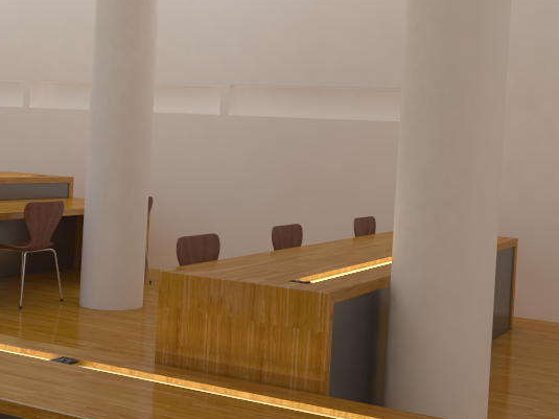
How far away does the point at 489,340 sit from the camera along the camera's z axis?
384 cm

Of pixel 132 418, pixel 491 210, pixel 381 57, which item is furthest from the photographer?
pixel 381 57

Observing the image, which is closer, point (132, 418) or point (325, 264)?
point (132, 418)

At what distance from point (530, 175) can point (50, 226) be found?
3.40 metres

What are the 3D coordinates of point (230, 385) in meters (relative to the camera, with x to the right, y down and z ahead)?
(-0.19, 0.66, 3.54)

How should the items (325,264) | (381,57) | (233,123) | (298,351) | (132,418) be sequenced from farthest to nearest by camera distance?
(233,123), (381,57), (325,264), (298,351), (132,418)

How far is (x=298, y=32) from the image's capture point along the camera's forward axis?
7.50 metres

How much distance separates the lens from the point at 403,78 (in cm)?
385

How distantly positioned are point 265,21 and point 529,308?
3093mm

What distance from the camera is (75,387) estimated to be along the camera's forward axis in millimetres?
3378

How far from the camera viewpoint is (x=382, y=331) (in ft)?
13.3

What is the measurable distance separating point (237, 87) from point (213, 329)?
14.8 ft

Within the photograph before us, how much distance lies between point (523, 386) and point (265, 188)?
3387mm

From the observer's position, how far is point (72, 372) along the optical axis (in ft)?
11.7

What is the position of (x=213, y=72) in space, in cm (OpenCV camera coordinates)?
(-56, -117, 787)

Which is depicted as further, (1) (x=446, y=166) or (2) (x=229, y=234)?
(2) (x=229, y=234)

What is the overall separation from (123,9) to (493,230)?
3.22 m

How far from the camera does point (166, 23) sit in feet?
26.5

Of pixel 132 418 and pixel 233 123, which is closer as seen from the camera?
pixel 132 418

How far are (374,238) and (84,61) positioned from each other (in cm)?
400

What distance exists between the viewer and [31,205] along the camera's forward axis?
19.7 feet

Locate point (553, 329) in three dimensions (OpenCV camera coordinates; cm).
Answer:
(186, 81, 639)

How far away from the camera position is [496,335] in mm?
5997
